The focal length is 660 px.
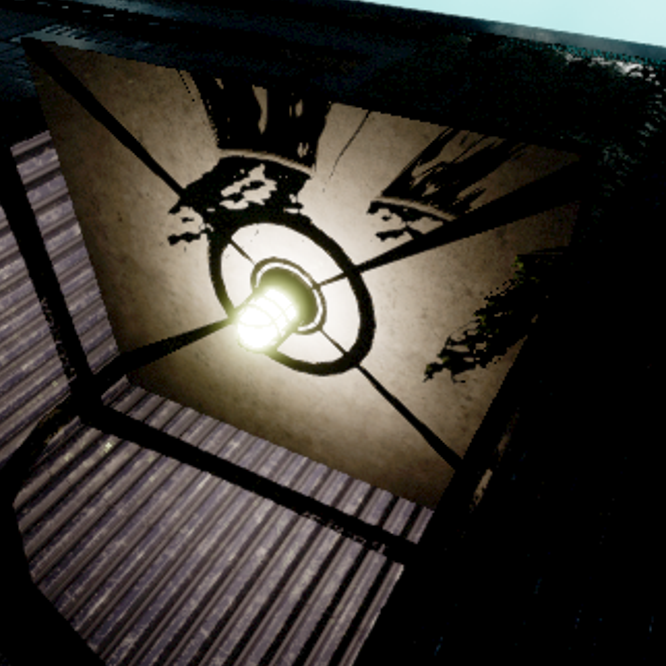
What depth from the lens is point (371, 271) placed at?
3.35 meters

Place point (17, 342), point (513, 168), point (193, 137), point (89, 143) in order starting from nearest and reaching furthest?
point (513, 168)
point (193, 137)
point (89, 143)
point (17, 342)

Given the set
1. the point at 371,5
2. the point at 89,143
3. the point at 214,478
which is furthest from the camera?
the point at 371,5

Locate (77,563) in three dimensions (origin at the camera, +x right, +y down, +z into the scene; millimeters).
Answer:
(-1533, 1400, 4003)

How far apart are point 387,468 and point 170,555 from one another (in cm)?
144

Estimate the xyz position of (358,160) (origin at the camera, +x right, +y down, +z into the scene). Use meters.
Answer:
(0.12, -0.77, 3.01)

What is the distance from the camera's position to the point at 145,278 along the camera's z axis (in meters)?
4.33

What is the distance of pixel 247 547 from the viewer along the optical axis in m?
4.05

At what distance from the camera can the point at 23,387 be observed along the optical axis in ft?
14.3

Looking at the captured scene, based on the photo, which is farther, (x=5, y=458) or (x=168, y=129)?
(x=5, y=458)

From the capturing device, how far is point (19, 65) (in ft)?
17.4

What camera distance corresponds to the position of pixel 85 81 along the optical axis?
3.61 m

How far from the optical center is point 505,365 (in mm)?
3239

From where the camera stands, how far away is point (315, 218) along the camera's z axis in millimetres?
3335

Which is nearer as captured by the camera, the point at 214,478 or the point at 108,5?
the point at 214,478

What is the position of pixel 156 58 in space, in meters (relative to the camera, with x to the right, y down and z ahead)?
(-0.86, -1.33, 3.38)

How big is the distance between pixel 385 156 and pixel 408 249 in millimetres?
452

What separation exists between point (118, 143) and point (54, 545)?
7.96 feet

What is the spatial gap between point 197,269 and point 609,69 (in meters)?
3.07

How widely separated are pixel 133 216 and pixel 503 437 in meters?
2.81

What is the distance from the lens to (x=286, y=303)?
3606mm

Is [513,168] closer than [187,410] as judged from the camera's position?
Yes

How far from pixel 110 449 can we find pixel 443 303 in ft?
9.02
